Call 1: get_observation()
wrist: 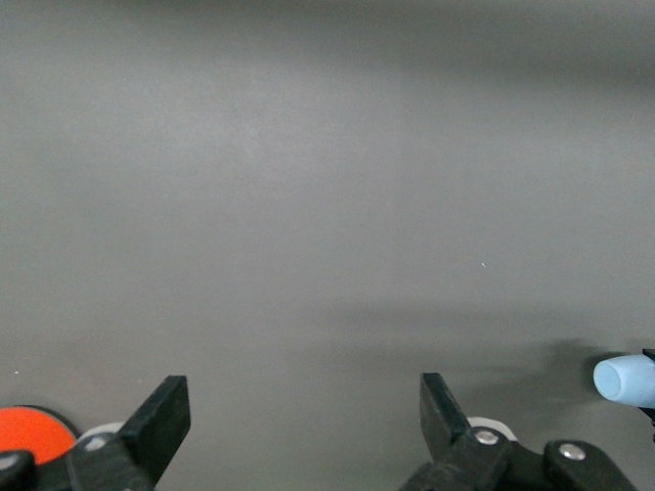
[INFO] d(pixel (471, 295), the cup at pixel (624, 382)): 233 mm
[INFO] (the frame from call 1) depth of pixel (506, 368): 609 mm
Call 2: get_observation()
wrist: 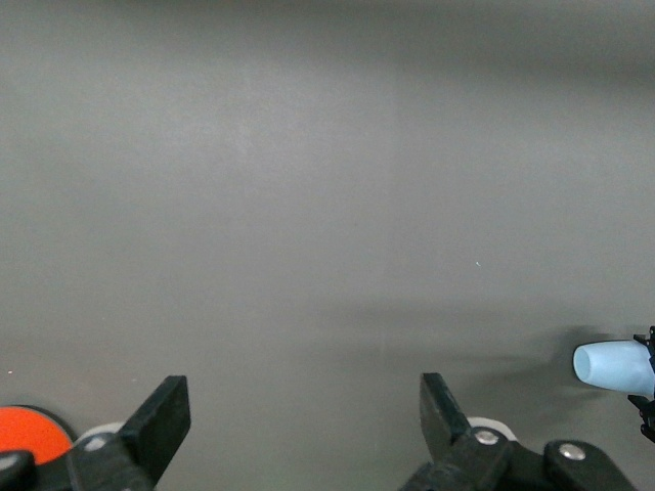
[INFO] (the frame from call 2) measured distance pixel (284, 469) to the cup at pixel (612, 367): 506 mm
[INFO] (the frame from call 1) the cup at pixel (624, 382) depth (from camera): 544 mm
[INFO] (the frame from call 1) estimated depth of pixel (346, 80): 555 mm
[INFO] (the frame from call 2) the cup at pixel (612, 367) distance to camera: 549 mm
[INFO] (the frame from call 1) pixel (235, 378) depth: 602 mm
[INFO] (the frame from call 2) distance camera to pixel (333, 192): 571 mm
